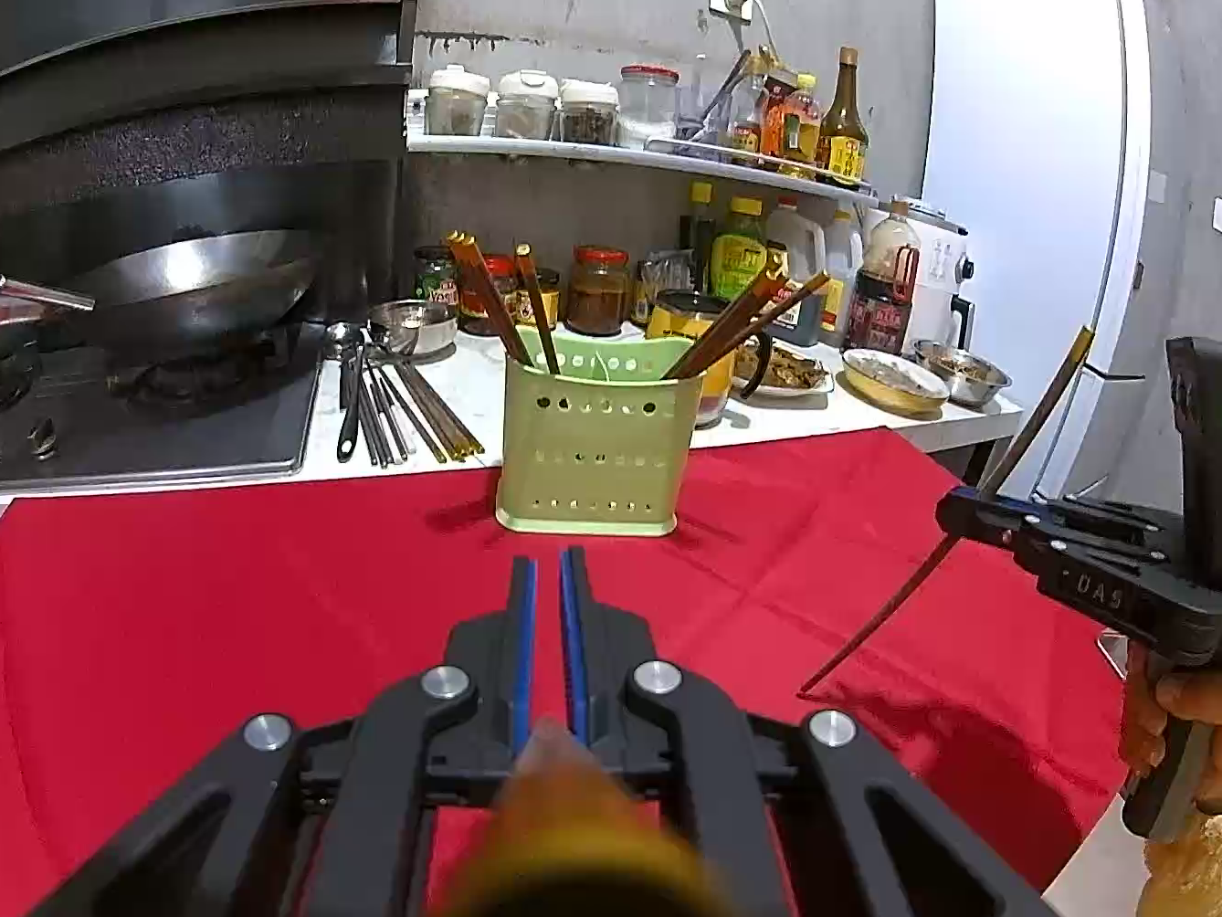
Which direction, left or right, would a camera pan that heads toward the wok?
left
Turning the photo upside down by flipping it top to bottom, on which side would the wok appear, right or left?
left
